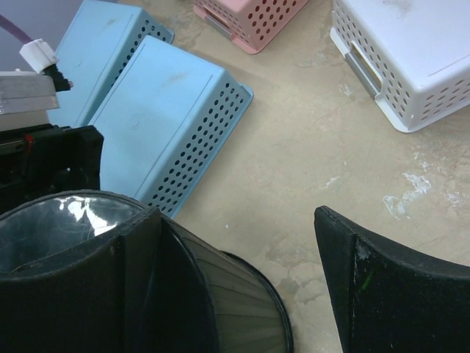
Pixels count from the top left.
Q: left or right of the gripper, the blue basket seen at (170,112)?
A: It's left for the blue basket seen at (170,112).
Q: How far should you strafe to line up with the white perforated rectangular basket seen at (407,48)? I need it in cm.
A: That's 17.9 cm to the right.
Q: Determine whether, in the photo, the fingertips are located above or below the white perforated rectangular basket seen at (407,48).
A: In the photo, the fingertips are below the white perforated rectangular basket seen at (407,48).
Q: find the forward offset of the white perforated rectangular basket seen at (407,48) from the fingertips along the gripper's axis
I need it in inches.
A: 8.6 in more.
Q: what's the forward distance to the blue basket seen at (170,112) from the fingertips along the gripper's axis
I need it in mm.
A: It's 257 mm.
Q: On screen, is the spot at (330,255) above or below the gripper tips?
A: In the picture, the spot at (330,255) is below the gripper tips.
